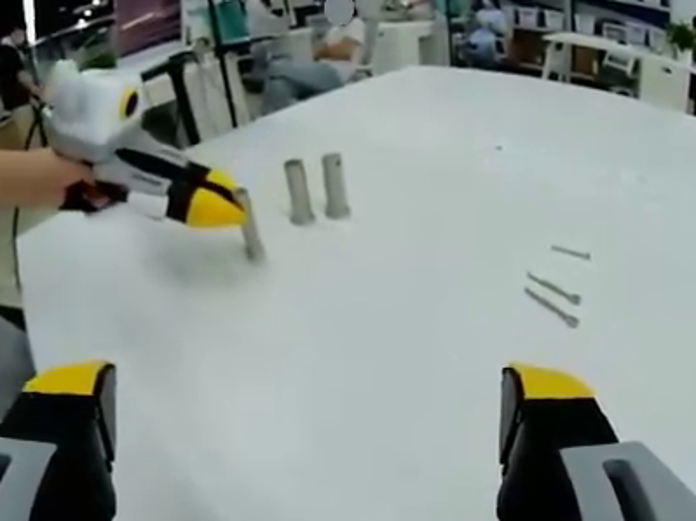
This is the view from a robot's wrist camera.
Which of point 585,39 and point 156,178 is the camera farther from?
Answer: point 585,39
am i right that point 337,324 is further from camera than point 334,129
Write 1 for yes and 0 for no.
Answer: 0
How far back from the lens is point 297,457? I need it in meters.
Answer: 0.182 meters
Along the viewing direction, how far away is point 351,211? I need it in meters.
Answer: 0.382 meters
Would you say point 272,272 sits under 0.8 meters away from the camera? Write 1 for yes and 0 for no.
Answer: 1
